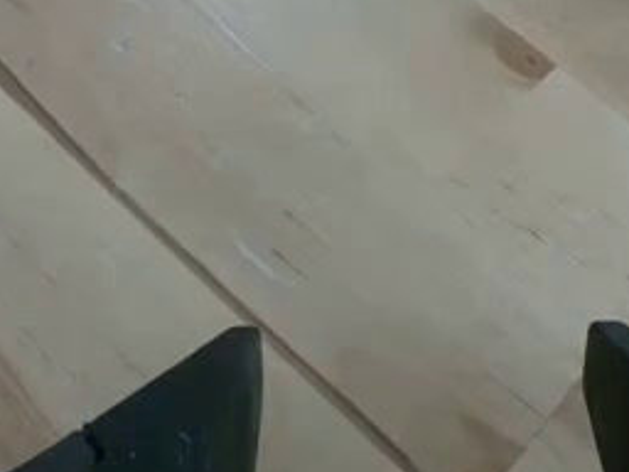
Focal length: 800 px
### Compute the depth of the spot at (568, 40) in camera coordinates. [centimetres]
17.6 cm

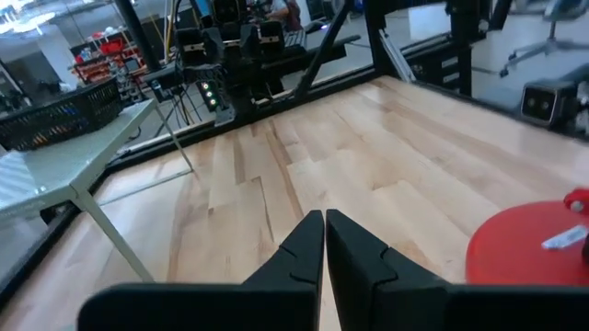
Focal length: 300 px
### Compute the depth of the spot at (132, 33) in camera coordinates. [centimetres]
104.3 cm

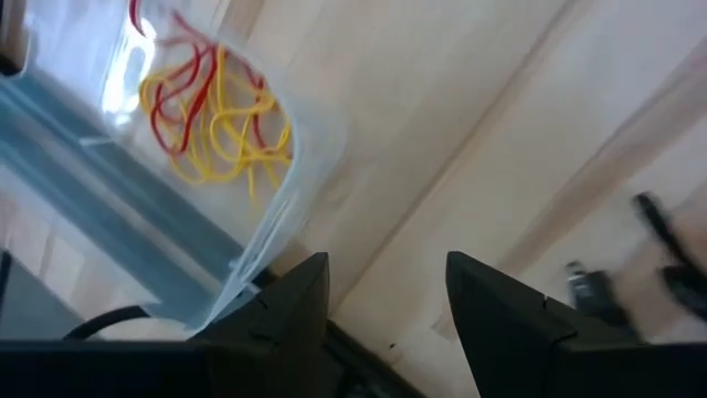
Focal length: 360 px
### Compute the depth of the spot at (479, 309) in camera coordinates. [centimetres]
8.3 cm

